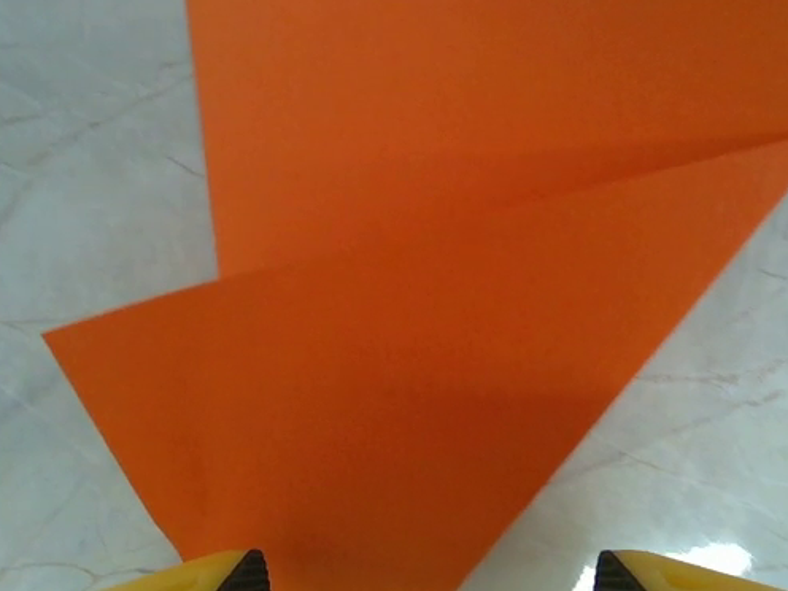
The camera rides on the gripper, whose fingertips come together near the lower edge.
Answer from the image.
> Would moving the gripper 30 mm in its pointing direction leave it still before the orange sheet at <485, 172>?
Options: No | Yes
Yes
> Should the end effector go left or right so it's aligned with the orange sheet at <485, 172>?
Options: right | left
right
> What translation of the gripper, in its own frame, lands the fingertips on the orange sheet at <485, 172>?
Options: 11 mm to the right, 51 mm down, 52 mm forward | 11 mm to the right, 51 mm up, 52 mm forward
11 mm to the right, 51 mm up, 52 mm forward
